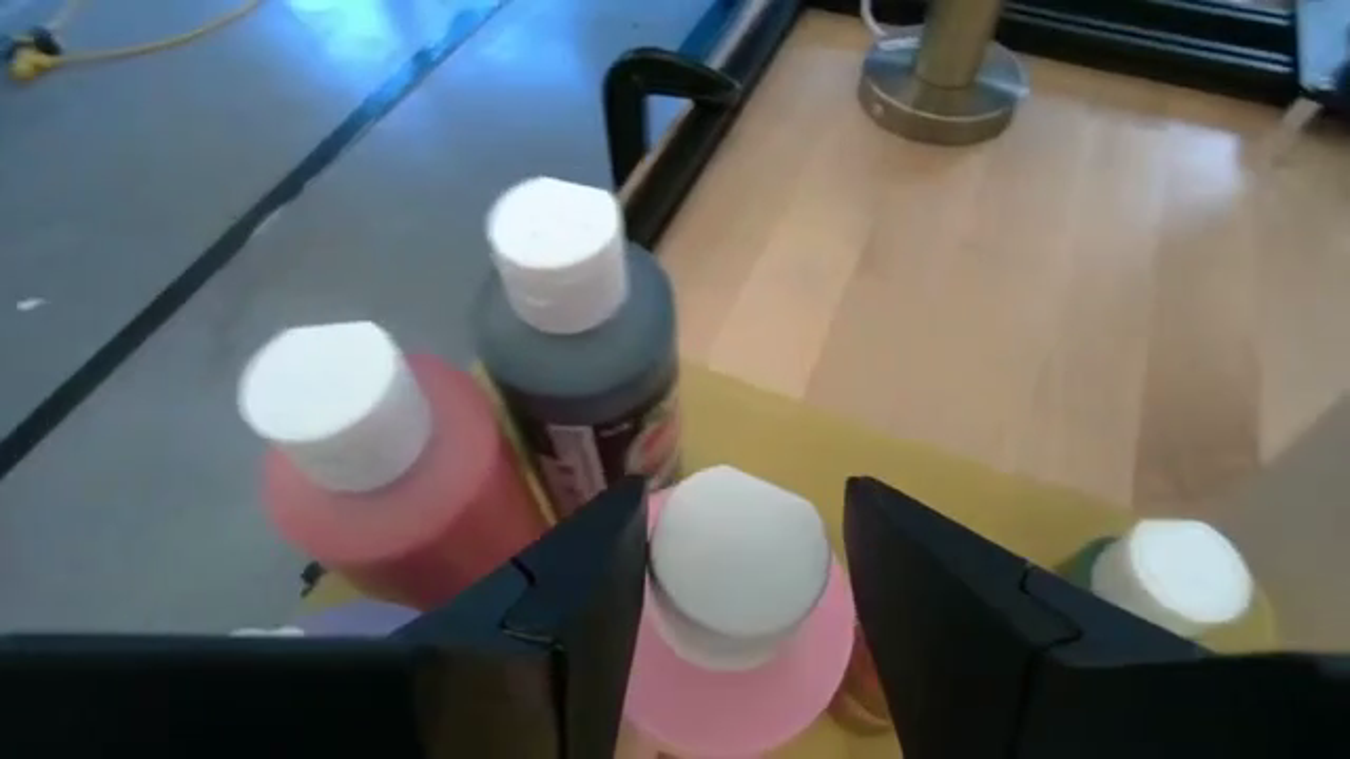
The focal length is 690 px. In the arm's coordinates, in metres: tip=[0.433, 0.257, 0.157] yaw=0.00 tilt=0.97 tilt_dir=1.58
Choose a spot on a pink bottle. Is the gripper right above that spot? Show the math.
Pink bottle: at (737, 553)
Going straight down, the gripper lands at: (718, 707)
Error right in the image ≈ -0.003 m
Error up in the image ≈ -0.015 m (as if seen from straight overhead; perspective puts the point's pixel above the landing spot)
Image right, in the arm's axes = (cos(yaw), sin(yaw)) = (cos(0.00), sin(0.00)) = (1.000, 0.000)
Image up, in the arm's axes = (-sin(yaw), cos(yaw)) = (0.000, 1.000)
Move = error right * image right + error up * image up = -0.003 * (1.000, 0.000) + (-0.015) * (0.000, 1.000) = (-0.003, -0.015) m
New position = tip + move = (0.433, 0.257) + (-0.003, -0.015) = (0.430, 0.242) m
Distance to move = sqrt((-0.003)^2 + (-0.015)^2) = 0.015 m
Lined up (within 0.02 m)? 0.015 < 0.02, so yes
